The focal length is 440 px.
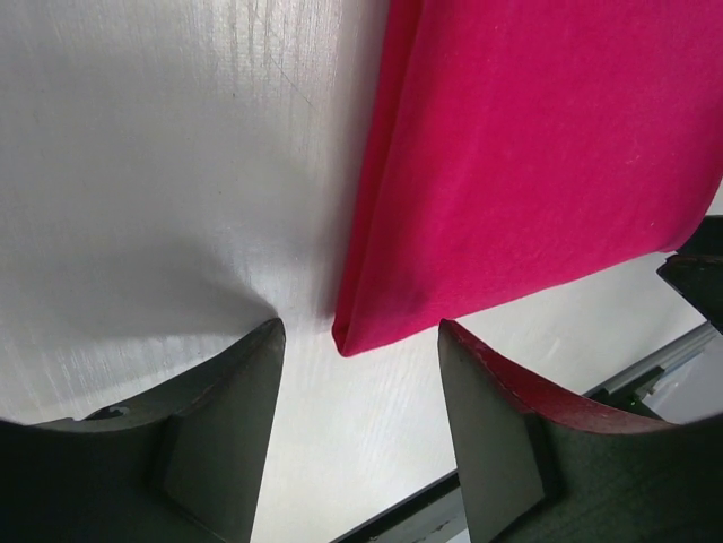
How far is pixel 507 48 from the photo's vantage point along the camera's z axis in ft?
0.392

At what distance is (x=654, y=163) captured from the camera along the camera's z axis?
0.691 ft

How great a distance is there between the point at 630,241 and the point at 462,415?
19.6cm

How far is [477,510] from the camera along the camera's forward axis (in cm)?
9.8

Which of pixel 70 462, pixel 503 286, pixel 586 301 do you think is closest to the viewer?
pixel 70 462

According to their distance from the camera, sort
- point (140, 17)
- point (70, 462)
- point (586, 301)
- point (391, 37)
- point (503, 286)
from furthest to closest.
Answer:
1. point (586, 301)
2. point (503, 286)
3. point (391, 37)
4. point (140, 17)
5. point (70, 462)

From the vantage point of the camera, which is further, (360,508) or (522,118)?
(360,508)

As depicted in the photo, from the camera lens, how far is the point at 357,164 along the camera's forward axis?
4.94 inches

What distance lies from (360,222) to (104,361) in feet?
0.275

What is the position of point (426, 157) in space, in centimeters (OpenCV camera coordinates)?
(2.0, -3.7, 12.4)

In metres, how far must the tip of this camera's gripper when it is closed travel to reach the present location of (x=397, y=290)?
0.022

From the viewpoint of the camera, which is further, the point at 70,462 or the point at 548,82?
the point at 548,82

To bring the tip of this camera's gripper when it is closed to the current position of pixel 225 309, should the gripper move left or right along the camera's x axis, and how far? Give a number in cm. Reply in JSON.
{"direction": "left", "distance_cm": 3.8}

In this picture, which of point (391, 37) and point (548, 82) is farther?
point (548, 82)

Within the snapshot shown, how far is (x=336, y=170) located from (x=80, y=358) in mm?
86

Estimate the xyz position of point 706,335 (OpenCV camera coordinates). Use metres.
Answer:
(0.532, 0.073, 0.646)

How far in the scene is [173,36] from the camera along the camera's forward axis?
0.085m

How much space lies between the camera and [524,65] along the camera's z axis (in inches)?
5.08

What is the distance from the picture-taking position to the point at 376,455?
25.7 centimetres

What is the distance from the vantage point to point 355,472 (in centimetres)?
25.5

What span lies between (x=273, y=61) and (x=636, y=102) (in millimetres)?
155

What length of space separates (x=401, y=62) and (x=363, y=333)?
0.291 feet

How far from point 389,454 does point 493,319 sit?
0.107 metres

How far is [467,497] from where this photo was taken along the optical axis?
0.108 m

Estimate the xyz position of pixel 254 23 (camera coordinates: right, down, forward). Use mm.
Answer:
(-21, -56, 91)

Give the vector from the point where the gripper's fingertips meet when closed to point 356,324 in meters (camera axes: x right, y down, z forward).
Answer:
(0.001, -0.004, 0.004)

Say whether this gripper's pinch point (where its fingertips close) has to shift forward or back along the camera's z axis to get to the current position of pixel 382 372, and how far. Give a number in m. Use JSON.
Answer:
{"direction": "forward", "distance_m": 0.054}
